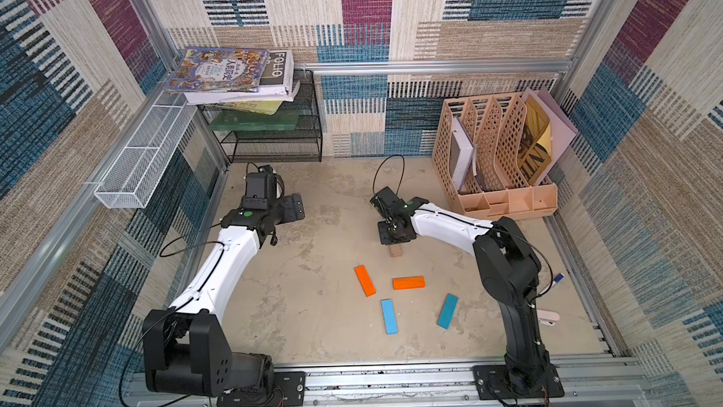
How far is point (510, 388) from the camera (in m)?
0.736
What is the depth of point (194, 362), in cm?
41.4
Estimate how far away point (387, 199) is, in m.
0.795
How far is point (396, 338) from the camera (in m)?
0.822
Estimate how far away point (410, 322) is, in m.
0.848
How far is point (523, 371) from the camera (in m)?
0.642
